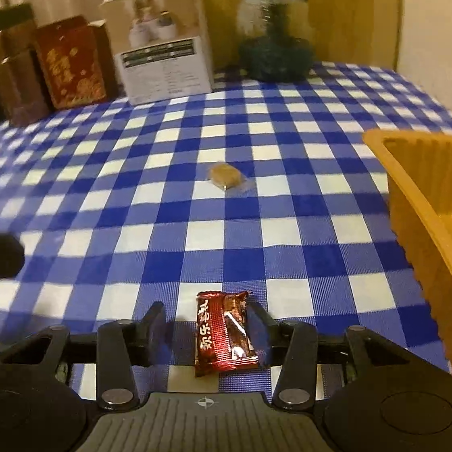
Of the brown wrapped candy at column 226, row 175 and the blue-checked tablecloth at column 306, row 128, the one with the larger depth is the blue-checked tablecloth.
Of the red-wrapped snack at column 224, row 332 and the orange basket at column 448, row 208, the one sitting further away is the orange basket.
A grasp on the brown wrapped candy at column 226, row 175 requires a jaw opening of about 3 cm.
